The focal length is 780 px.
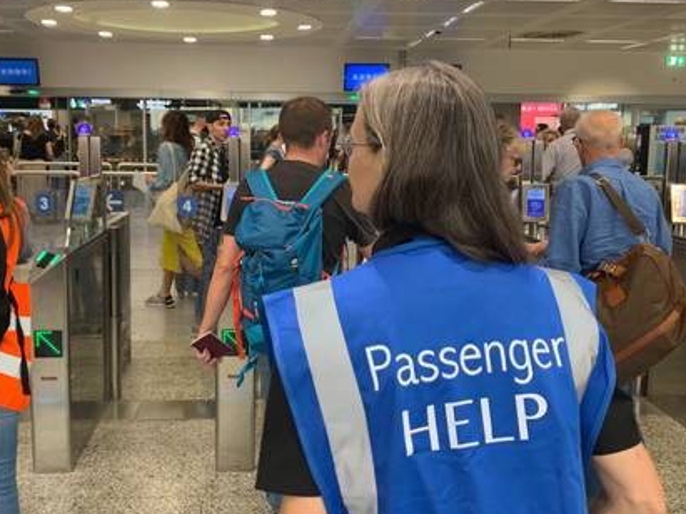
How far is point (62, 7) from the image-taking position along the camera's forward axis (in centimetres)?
854

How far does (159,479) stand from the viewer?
10.1ft

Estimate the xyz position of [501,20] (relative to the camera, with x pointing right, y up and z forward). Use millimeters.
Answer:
(1941, 2902, 9592)

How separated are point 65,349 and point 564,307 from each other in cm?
256

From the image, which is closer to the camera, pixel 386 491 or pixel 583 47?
pixel 386 491

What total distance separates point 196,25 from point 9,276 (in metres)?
10.4

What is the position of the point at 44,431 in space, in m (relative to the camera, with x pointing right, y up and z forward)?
(-1.20, -0.70, 3.10)

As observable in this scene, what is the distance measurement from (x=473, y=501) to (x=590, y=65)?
14105 millimetres

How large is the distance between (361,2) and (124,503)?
639cm

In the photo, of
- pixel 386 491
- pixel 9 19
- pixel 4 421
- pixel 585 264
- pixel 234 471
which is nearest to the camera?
pixel 386 491

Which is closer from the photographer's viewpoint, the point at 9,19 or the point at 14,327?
the point at 14,327

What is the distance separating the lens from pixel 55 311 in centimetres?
307

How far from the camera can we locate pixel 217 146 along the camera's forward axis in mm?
5179

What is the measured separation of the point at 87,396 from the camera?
3633 millimetres

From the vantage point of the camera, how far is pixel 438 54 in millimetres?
13663

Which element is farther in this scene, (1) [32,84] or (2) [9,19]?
(1) [32,84]

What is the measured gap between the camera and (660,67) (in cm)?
1405

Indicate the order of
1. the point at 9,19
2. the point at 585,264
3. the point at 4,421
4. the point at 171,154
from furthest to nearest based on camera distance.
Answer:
the point at 9,19
the point at 171,154
the point at 585,264
the point at 4,421

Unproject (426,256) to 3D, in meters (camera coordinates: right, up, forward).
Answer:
(0.09, 0.00, 0.88)

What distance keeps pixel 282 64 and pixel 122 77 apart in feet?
9.05

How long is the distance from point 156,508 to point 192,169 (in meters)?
2.57

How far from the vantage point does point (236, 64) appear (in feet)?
43.5

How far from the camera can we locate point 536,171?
9.13 metres
